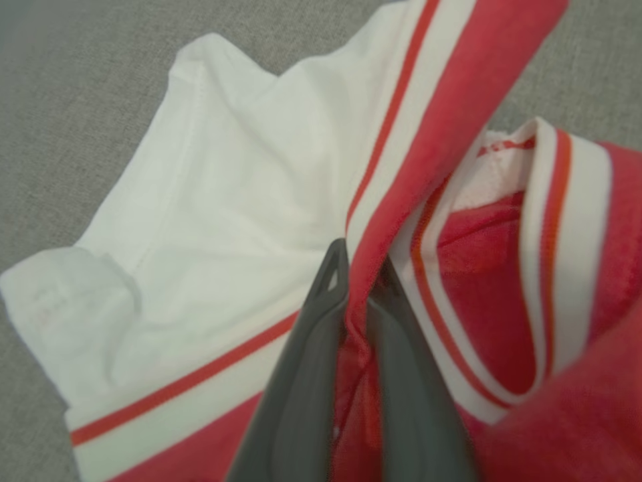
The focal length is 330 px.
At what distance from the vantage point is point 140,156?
0.14m

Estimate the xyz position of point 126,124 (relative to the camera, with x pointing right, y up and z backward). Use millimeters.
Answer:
(-81, 49, -140)

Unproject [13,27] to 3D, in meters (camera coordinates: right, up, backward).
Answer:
(-0.162, 0.112, -0.171)

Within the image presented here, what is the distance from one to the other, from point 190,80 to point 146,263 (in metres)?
0.08

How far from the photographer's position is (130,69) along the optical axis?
0.15 meters

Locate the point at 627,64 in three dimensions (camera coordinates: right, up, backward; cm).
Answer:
(10.7, 6.2, -10.1)

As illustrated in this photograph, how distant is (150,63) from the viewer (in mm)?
149

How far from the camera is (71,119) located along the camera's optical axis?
0.475ft

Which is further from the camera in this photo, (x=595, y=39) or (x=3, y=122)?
(x=3, y=122)

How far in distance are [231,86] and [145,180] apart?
53 mm

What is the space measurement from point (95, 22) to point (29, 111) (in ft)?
0.18

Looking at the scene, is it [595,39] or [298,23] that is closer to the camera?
[595,39]

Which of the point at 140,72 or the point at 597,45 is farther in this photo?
the point at 140,72

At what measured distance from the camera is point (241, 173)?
13.1 cm

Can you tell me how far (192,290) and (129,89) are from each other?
94 mm

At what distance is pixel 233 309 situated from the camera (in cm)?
12.5

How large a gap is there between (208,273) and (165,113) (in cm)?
7.1

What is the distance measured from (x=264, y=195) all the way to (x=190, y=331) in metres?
0.06

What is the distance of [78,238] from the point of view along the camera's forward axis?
0.442ft

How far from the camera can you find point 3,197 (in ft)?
0.45

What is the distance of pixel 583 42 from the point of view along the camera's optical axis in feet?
0.34
